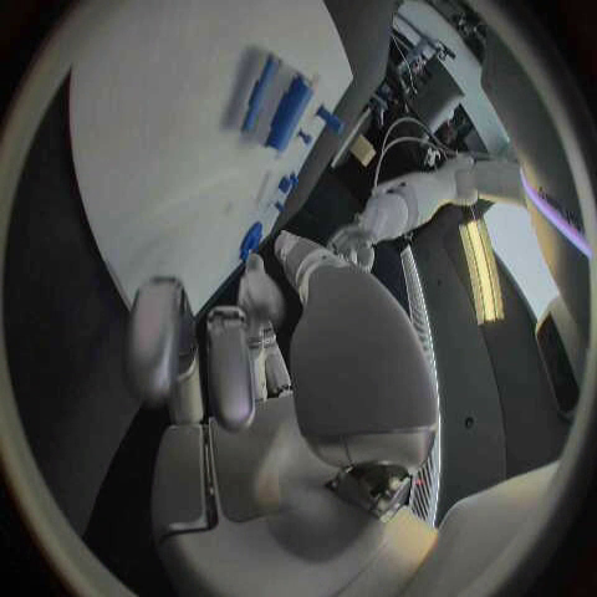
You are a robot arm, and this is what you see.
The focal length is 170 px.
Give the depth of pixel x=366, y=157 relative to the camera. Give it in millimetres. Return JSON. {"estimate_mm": 1570}
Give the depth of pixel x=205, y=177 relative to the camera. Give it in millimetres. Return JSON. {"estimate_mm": 118}
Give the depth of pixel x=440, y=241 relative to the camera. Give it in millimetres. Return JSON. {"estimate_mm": 1991}
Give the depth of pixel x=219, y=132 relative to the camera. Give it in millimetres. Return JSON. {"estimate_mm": 98}
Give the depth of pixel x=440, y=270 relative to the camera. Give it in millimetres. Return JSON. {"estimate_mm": 1867}
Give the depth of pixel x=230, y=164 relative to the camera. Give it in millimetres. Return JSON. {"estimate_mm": 137}
